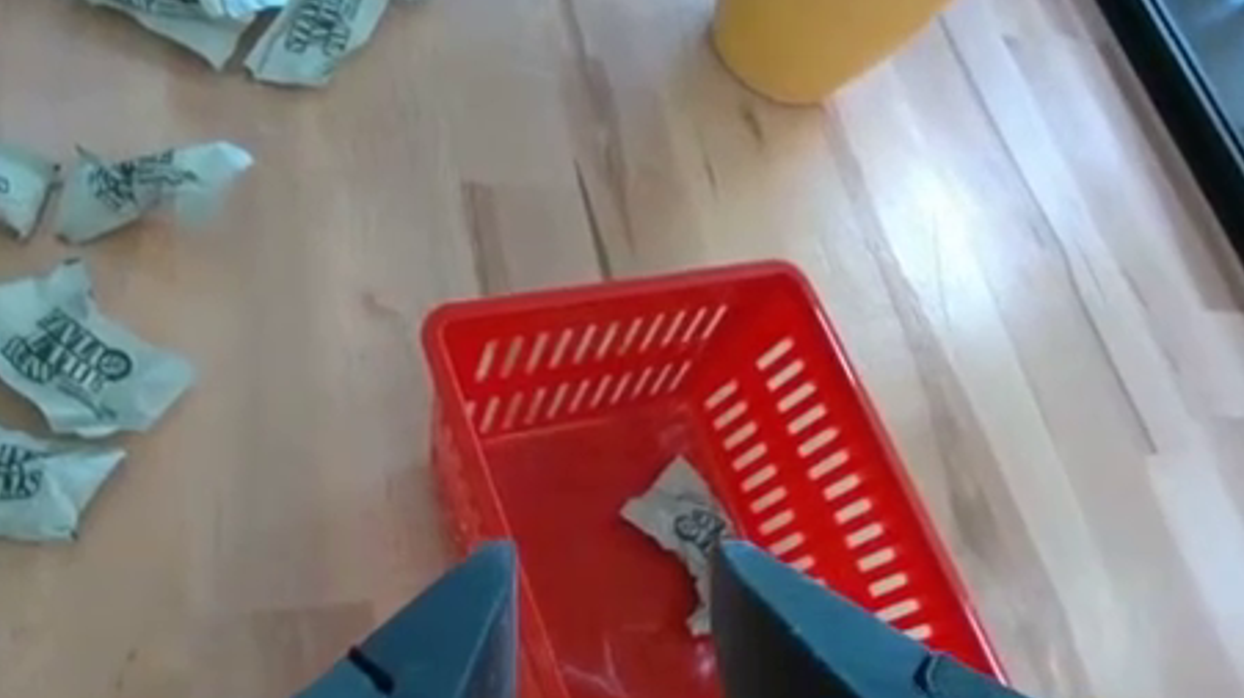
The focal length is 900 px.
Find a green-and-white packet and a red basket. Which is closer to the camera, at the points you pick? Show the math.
Green-and-white packet: pixel (324, 26), depth ~ 29.1 cm
Red basket: pixel (613, 376), depth ~ 25.1 cm
Compare the depths: 25.1 < 29.1
Closer: red basket
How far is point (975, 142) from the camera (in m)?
0.406
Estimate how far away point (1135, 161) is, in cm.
44.7
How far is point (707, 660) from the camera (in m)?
0.247
